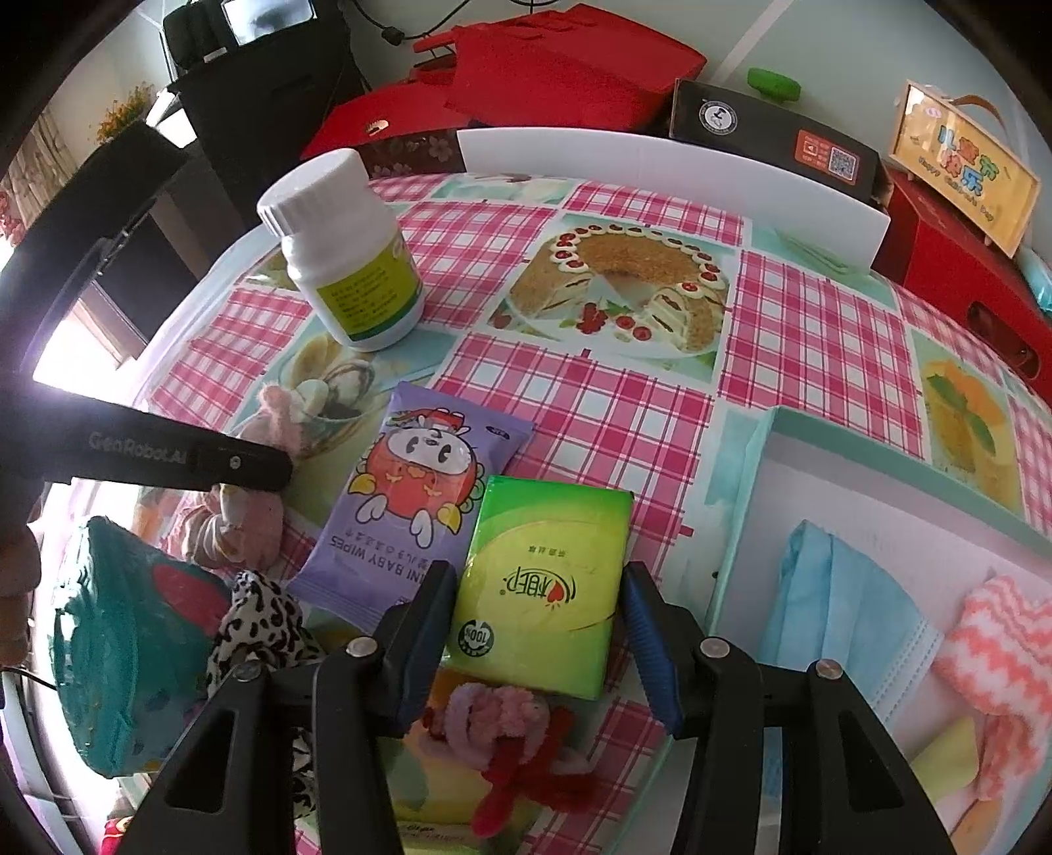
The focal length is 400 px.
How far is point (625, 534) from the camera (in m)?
0.115
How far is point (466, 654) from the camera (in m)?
0.103
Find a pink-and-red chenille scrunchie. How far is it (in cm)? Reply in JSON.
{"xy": [505, 729], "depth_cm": 9.2}
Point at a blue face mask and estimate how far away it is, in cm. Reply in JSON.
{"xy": [849, 605], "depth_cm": 8.9}
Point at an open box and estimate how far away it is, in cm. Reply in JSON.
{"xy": [853, 453], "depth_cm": 11.6}
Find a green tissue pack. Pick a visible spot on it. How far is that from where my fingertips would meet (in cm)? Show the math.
Where the fingertips would meet: pixel (536, 575), depth ~ 12.9 cm
Green tissue pack: pixel (546, 577), depth ~ 11.0 cm
Ahead = object depth - fingertip depth = 11.0 - 12.9 = -1.9 cm
Right of the fingertips ~ 0.2 cm
Down from the fingertips ~ -0.5 cm
Straight-line distance = sqrt(ahead**2 + right**2 + down**2) = sqrt((-1.9)**2 + 0.2**2 + (-0.5)**2) = 2.0 cm
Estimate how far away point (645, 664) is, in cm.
8.7
